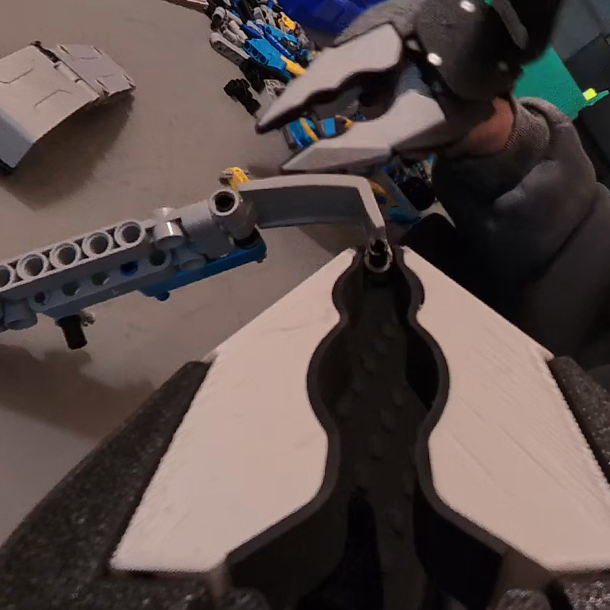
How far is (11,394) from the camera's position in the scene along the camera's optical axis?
0.549 feet

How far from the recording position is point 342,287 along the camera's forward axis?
0.380ft

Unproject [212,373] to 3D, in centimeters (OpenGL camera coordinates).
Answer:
(-1.4, -1.2, -9.5)

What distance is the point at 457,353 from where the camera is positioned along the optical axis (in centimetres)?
9.4

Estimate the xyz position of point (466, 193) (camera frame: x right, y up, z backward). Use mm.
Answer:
(125, 83, -394)

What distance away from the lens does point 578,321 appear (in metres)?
0.380

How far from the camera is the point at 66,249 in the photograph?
0.146 meters

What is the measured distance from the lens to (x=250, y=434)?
8.3cm

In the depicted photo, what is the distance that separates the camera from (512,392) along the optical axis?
0.084 meters

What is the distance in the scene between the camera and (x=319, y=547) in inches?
2.83

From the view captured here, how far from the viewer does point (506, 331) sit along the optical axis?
97 millimetres

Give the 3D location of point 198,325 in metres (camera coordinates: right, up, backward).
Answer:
(-0.040, -0.009, -0.235)
